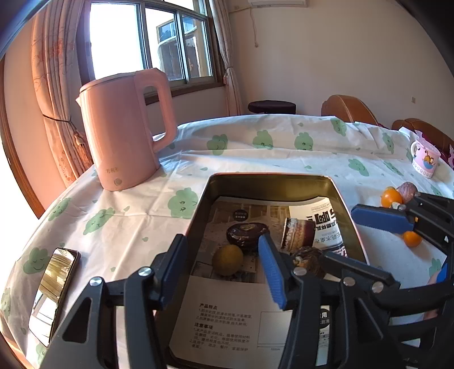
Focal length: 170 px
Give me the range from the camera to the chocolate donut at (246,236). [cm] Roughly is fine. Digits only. 15
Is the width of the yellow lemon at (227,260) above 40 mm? Nope
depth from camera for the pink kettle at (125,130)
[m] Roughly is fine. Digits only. 0.26
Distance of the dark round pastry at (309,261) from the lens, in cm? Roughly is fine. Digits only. 12
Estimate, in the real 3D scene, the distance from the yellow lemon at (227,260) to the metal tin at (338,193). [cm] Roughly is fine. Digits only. 13
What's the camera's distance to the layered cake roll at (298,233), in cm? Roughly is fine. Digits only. 15
